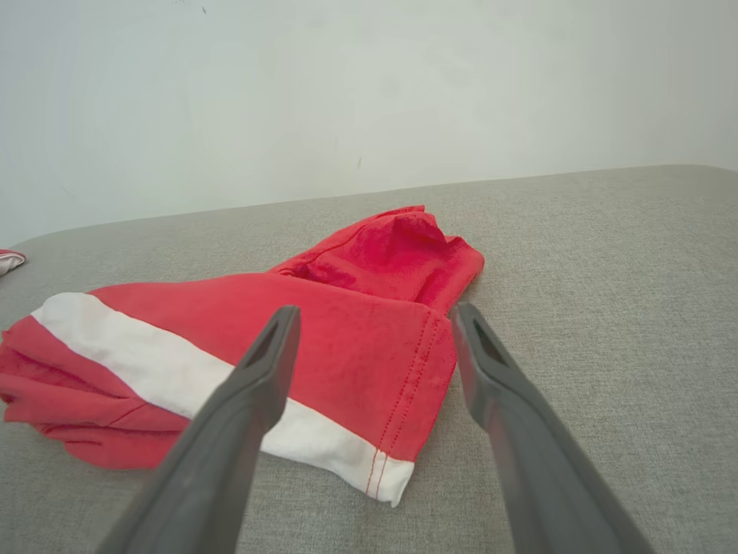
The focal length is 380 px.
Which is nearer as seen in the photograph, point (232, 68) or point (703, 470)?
point (703, 470)

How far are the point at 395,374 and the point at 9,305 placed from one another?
0.412 m

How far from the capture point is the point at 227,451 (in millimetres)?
66

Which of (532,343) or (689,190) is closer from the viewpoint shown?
(532,343)

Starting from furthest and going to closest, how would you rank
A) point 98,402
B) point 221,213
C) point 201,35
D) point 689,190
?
1. point 201,35
2. point 221,213
3. point 689,190
4. point 98,402

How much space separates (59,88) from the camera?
2.123 ft

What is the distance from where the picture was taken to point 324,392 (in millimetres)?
176

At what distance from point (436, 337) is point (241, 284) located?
0.120 meters

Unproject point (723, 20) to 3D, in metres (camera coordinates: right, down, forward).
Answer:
(0.463, -0.339, 0.465)

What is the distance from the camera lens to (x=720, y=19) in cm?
46.5

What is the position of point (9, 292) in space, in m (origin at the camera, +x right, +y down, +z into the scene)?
(-0.371, 0.016, 0.393)

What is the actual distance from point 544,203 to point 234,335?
12.20 inches

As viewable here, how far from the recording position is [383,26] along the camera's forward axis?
538mm

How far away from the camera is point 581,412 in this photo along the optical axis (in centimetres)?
17.6

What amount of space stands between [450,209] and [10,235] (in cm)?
95.5

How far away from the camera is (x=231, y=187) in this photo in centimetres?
69.2

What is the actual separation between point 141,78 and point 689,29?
0.793 metres

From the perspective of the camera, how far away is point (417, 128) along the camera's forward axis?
0.596 metres

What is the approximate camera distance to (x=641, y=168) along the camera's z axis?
447mm

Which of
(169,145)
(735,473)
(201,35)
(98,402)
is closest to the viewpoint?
(735,473)

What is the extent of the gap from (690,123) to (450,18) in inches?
15.07

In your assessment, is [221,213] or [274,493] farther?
[221,213]

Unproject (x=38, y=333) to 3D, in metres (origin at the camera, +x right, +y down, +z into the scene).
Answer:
(-0.202, 0.035, 0.232)
